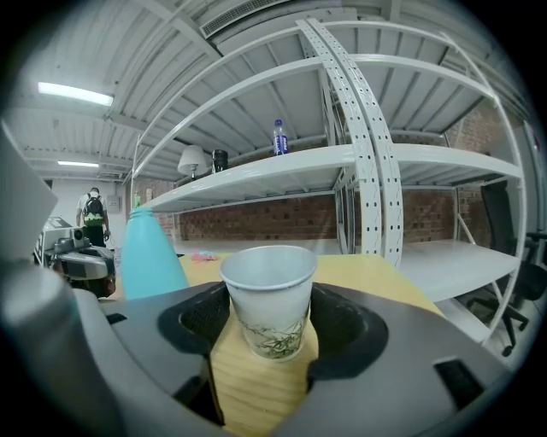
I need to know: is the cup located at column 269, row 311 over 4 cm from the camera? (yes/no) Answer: Yes
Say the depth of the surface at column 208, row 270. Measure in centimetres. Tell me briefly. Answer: 28.3 cm.
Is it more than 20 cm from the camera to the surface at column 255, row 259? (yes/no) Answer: No
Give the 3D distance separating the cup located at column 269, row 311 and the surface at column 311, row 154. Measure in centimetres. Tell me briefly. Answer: Just about 34.9 cm.
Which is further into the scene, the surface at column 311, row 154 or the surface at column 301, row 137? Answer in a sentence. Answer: That's the surface at column 301, row 137.
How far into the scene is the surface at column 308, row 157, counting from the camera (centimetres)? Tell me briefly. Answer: About 31.4 cm from the camera.
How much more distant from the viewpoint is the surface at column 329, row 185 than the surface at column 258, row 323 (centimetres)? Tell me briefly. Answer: 67.1 cm, approximately.
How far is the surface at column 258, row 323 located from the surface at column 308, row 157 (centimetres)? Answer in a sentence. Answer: I get 35.2 cm.
